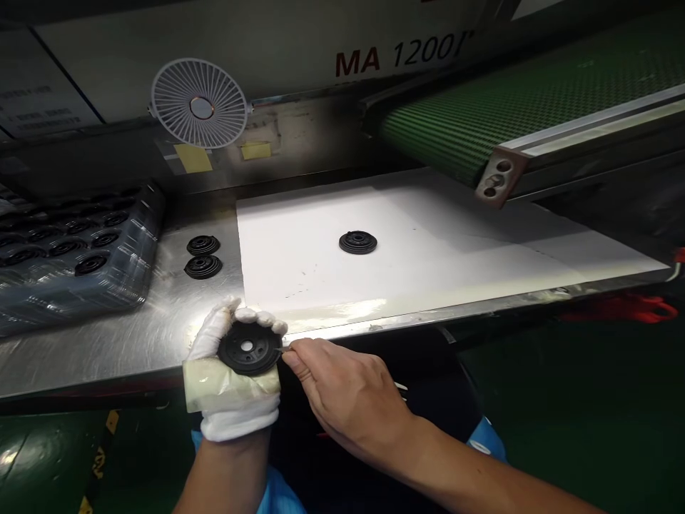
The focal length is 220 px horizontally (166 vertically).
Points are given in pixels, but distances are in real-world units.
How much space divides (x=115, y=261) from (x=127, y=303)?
0.290 ft

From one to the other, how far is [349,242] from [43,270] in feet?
1.731

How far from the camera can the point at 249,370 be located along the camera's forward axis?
19.2 centimetres

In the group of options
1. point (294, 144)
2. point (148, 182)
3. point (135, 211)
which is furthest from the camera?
point (294, 144)

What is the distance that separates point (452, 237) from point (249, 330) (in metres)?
0.383

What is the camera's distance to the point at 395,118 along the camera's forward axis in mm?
383

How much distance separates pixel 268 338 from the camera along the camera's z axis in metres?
0.221

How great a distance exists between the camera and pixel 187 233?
1.360ft

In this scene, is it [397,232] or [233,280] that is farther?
[397,232]

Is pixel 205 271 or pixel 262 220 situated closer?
pixel 205 271

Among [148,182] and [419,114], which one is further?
[148,182]

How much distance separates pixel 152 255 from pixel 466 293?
1.710 ft

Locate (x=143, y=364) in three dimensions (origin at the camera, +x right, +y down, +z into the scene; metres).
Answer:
(-0.246, 0.182, 0.230)

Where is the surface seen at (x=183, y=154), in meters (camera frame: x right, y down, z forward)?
(-0.404, -0.354, 0.490)

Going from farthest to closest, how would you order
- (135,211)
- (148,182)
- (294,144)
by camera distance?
(294,144) → (148,182) → (135,211)

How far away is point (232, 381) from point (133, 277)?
0.276 meters

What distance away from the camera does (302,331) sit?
288 millimetres

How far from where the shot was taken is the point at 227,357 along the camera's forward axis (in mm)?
191

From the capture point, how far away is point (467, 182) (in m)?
0.310

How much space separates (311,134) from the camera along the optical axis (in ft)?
2.482

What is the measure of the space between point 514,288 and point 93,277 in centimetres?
58.1

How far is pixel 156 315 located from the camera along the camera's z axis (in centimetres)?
27.7

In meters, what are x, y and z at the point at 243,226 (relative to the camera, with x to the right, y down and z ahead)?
(-0.210, -0.087, 0.445)
